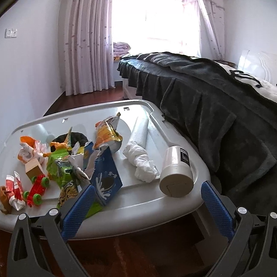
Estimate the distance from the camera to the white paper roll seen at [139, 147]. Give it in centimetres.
24.1 centimetres

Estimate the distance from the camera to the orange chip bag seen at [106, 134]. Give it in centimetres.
25.6 centimetres

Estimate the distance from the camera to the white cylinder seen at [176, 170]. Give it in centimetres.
17.2 centimetres

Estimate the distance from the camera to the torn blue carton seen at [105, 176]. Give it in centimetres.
16.3 centimetres

